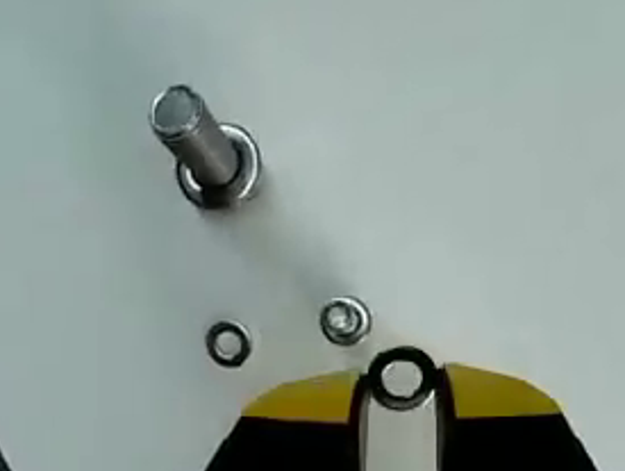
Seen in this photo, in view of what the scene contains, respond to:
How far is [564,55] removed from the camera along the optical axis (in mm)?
216

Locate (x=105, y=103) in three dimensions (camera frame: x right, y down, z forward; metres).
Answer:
(-0.112, -0.066, 0.231)

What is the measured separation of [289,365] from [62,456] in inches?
5.18

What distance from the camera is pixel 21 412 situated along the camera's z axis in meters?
0.20

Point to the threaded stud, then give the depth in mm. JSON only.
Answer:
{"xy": [194, 144], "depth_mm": 154}

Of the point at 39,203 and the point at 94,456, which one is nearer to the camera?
the point at 94,456

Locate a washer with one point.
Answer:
[403,378]

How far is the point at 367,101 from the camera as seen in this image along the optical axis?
0.719 feet

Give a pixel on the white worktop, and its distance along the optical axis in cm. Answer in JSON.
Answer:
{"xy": [576, 23], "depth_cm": 21.9}

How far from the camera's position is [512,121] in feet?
0.69

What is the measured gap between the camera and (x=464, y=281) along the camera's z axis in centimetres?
20.1

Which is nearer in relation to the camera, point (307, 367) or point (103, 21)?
point (307, 367)

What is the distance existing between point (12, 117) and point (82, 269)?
0.11 m

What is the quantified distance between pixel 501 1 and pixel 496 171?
0.334ft

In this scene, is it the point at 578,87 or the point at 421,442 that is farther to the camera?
the point at 578,87

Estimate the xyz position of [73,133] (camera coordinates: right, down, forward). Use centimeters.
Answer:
(-12.9, -4.9, 23.0)

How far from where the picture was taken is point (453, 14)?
225mm

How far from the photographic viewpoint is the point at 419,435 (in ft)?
0.63

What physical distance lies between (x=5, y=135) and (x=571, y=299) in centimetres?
31.2

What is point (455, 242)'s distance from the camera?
0.20 m
